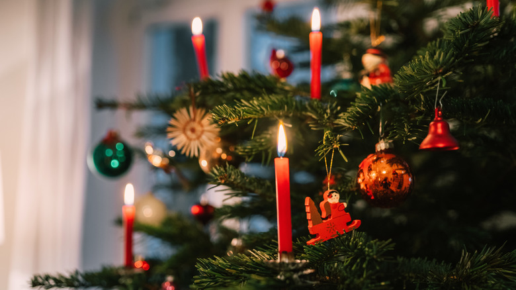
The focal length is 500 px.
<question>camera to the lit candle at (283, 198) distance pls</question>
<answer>447 mm</answer>
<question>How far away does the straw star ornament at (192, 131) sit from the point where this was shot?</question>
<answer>583 mm</answer>
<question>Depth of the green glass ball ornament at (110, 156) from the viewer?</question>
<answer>777 mm</answer>
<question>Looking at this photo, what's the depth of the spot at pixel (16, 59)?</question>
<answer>1089 mm</answer>
